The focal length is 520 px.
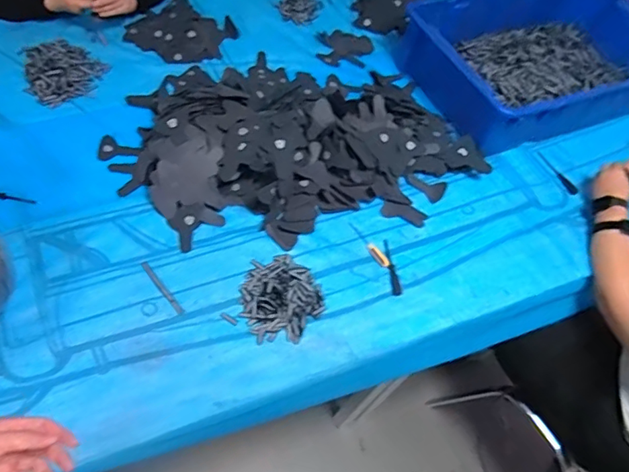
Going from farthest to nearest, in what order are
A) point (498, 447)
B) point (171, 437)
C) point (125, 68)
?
1. point (498, 447)
2. point (125, 68)
3. point (171, 437)

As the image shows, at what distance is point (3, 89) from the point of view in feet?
4.18

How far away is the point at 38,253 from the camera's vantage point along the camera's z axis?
96.6 cm

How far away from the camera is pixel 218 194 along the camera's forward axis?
1077 mm

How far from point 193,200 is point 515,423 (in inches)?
50.90

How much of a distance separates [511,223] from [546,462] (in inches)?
35.52

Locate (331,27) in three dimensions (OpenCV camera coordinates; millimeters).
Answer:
(44, -625, 1605)

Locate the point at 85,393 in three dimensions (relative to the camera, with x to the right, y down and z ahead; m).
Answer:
(-0.389, 0.267, 0.824)

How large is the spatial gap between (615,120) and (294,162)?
0.93 m

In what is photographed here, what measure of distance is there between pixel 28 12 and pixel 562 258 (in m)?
1.59

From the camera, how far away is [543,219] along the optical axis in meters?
1.22

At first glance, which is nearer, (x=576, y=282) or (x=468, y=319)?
(x=468, y=319)

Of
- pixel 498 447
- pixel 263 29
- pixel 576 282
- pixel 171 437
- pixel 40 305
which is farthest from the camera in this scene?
pixel 498 447

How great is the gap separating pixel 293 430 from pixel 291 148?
35.46 inches

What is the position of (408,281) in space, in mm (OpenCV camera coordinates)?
(181, 91, 1056)

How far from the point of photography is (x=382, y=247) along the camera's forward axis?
1.10 m

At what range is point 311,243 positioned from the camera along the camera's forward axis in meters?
1.07

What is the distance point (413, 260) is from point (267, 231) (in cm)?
30.6

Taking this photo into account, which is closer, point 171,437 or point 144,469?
point 171,437

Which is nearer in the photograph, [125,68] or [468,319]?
[468,319]

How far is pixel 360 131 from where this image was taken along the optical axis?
3.975 ft

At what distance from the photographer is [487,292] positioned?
1081mm

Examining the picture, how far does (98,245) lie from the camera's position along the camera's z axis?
100.6cm
